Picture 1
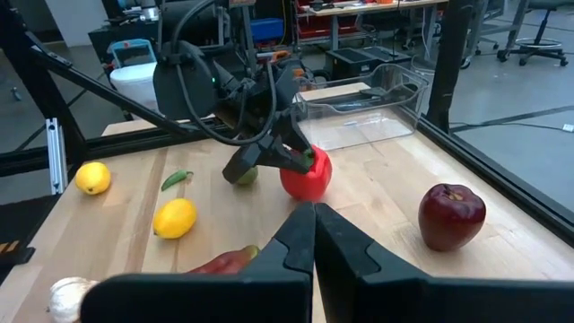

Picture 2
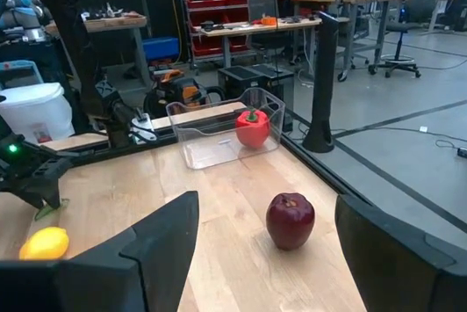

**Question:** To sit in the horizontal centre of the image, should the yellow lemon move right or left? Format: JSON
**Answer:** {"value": "right"}

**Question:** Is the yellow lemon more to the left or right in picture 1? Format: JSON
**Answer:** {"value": "left"}

